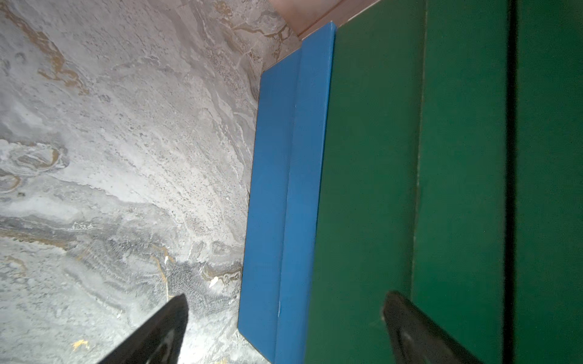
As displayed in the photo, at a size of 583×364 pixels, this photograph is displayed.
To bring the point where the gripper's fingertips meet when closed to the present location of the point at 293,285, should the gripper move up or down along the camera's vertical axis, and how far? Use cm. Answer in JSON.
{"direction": "down", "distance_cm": 4.0}

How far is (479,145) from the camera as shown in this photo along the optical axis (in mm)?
109

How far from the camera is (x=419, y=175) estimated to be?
12.7cm

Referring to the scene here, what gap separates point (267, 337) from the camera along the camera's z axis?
0.218 meters

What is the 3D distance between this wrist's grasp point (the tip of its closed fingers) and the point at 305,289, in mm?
101

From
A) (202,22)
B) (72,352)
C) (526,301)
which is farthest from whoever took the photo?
(202,22)

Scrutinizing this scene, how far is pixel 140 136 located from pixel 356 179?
20.0 centimetres

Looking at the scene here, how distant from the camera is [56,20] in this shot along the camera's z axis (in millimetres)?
157

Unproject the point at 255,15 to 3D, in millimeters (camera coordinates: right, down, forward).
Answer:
(-43, -219, 281)

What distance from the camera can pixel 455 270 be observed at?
0.339 feet

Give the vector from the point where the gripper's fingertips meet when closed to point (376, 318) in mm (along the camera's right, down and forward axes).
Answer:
(59, 31, 39)

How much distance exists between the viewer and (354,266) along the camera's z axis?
0.499ft

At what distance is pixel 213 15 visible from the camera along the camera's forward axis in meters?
0.241

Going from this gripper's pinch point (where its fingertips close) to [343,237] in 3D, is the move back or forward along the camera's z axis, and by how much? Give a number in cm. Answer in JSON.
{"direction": "forward", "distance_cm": 6.8}

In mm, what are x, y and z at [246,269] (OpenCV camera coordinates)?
(-51, 100, 261)

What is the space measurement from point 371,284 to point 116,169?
8.92 inches

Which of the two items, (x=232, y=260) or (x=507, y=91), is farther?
(x=232, y=260)

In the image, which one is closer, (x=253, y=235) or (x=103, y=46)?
(x=103, y=46)

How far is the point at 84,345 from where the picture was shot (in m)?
0.168

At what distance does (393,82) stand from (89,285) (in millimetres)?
287

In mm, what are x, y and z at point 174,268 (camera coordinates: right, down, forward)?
(-117, 81, 213)

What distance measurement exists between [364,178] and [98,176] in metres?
0.221

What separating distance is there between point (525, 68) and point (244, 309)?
30.2cm

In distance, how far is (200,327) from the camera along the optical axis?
9.10 inches

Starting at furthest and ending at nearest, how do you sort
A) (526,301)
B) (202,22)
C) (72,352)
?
(202,22) > (72,352) > (526,301)

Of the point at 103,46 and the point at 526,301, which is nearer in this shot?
the point at 526,301

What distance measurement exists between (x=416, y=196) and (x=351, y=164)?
0.057 metres
